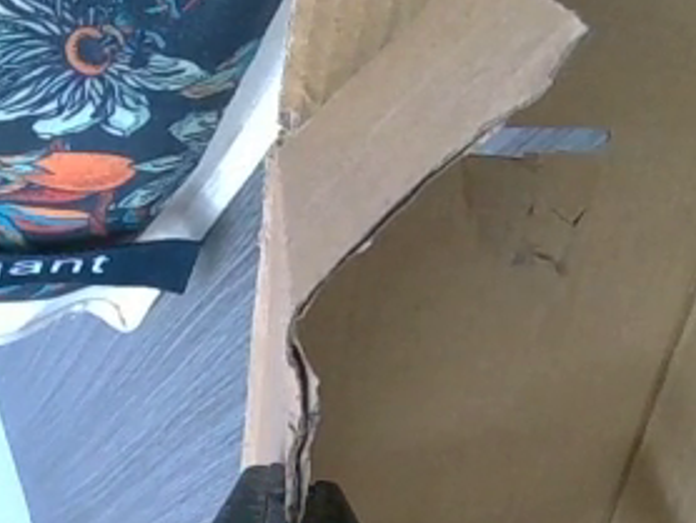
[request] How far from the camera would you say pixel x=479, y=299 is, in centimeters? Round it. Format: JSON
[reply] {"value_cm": 18}
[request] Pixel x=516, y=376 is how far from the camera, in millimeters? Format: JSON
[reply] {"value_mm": 195}
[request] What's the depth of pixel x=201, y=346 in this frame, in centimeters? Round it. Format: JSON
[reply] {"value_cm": 41}
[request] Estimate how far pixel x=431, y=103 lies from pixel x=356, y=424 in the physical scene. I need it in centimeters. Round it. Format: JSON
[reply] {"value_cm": 7}
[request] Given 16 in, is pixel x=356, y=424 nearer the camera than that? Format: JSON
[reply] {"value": true}
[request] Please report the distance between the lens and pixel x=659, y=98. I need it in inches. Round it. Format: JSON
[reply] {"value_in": 7}
